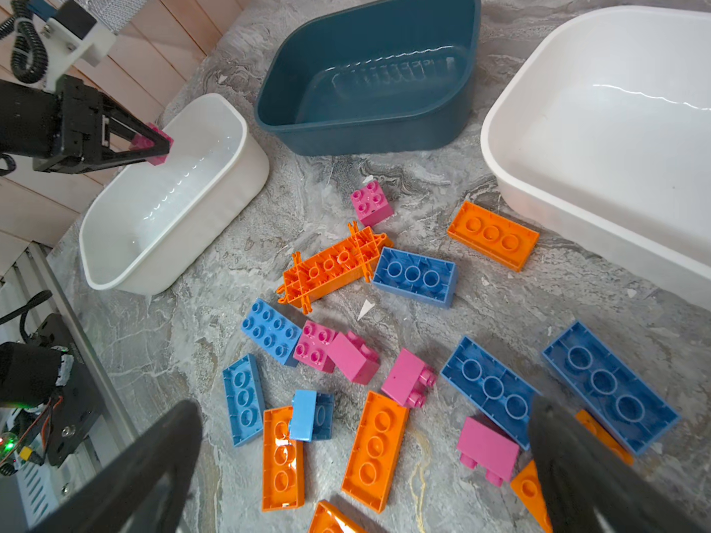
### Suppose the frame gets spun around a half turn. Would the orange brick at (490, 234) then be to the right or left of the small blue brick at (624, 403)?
Right

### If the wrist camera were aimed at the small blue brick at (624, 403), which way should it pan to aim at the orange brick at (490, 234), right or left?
Left

